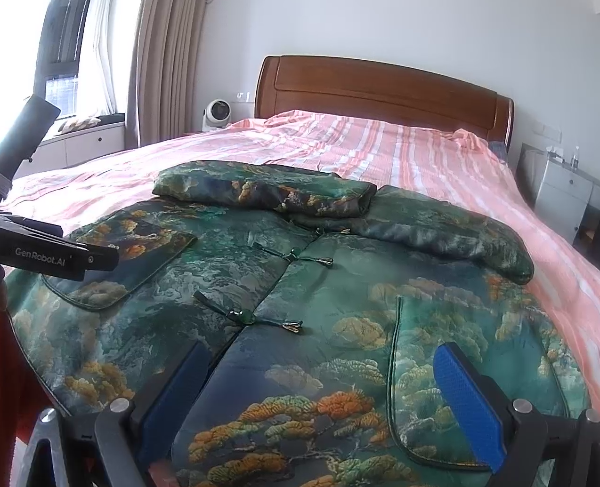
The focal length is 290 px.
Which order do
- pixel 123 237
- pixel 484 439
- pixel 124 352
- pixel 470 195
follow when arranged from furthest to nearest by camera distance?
pixel 470 195 > pixel 123 237 > pixel 124 352 > pixel 484 439

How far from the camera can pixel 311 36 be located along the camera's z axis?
1875 millimetres

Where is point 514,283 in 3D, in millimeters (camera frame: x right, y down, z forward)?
(240, 42, 256)

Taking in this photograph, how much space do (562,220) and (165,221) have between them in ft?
6.766

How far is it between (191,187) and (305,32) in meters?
2.216

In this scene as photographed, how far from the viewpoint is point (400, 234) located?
0.314 meters

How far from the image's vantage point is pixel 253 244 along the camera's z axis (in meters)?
0.279

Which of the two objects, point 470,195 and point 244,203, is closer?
point 244,203

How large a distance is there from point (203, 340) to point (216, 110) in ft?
8.223

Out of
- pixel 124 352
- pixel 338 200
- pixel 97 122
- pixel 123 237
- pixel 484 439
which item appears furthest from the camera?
pixel 97 122

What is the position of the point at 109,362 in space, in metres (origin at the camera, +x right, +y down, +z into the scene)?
(-0.120, 0.071, 0.139)

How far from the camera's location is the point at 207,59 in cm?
224.8

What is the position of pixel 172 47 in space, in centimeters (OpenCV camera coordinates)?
(-116.8, -177.5, 195.1)

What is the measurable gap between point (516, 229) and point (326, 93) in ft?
5.720

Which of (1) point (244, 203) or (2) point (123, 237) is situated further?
(1) point (244, 203)

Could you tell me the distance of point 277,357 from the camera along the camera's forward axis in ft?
0.519

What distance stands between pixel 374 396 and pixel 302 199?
261mm

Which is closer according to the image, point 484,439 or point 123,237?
point 484,439

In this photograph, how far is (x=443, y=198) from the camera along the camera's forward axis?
27.42 inches

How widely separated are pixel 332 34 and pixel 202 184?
2.149 m

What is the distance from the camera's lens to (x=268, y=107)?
2099mm

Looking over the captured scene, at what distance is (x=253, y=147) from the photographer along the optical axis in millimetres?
1045

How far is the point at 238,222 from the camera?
32.7 centimetres
